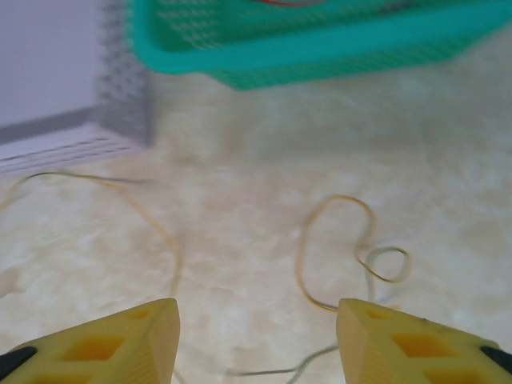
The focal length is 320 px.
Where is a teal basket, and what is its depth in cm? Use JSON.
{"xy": [251, 44], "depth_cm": 17.0}
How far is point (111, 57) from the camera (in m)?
0.235
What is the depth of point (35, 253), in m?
0.301
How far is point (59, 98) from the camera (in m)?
0.320
